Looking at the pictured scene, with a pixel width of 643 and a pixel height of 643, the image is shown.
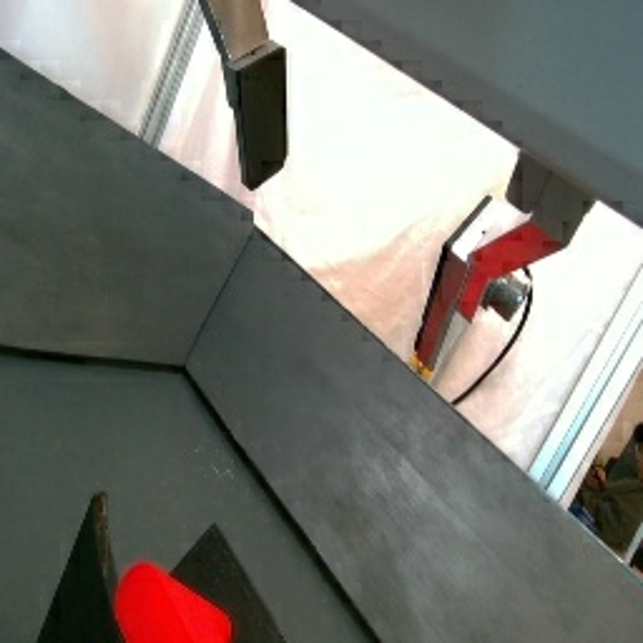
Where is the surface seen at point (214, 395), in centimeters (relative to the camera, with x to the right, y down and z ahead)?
(-11.6, 6.3, 46.1)

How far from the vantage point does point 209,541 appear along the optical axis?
268 mm

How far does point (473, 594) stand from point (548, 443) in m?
0.188

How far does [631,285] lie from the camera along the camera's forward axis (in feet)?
1.496

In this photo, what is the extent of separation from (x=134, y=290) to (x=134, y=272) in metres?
0.015

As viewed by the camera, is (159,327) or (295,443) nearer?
(295,443)

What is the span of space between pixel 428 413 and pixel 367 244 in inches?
9.42

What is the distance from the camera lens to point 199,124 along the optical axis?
2.858 feet

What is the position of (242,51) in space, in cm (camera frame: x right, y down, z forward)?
(-2.4, -6.8, 12.9)

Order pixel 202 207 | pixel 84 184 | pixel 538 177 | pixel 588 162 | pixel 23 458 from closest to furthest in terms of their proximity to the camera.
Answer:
pixel 588 162
pixel 538 177
pixel 23 458
pixel 84 184
pixel 202 207

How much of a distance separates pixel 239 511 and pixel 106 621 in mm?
204

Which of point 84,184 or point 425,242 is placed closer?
point 84,184

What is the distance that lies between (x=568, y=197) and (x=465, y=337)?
1.586 feet

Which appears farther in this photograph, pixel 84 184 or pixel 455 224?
pixel 455 224

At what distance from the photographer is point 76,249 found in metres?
0.388

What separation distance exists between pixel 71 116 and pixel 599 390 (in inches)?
24.17

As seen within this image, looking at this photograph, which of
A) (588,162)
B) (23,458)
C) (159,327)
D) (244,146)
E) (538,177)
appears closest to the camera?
(588,162)

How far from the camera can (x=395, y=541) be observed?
0.372 meters

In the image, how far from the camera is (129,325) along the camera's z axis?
42.8 centimetres

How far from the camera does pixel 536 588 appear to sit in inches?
13.80

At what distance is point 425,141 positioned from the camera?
588 millimetres

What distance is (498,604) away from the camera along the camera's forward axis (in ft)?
1.127

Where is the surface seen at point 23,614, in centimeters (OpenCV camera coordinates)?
(-15.1, 11.4, 20.4)
